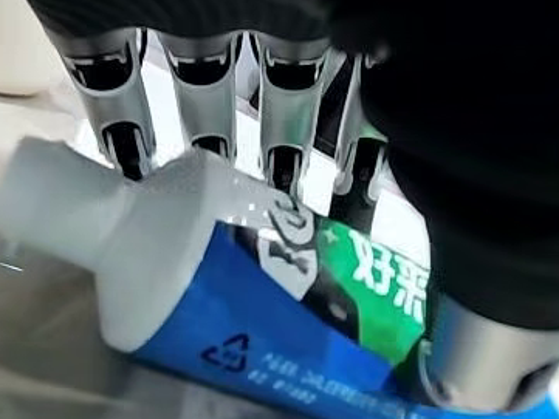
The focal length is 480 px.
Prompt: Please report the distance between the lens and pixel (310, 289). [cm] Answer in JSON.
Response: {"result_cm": 12.8}

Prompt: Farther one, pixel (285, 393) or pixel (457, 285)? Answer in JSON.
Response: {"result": "pixel (285, 393)"}

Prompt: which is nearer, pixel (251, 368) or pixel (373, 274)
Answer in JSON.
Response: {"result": "pixel (251, 368)"}

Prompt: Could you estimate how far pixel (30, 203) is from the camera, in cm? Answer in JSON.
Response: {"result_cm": 11.0}

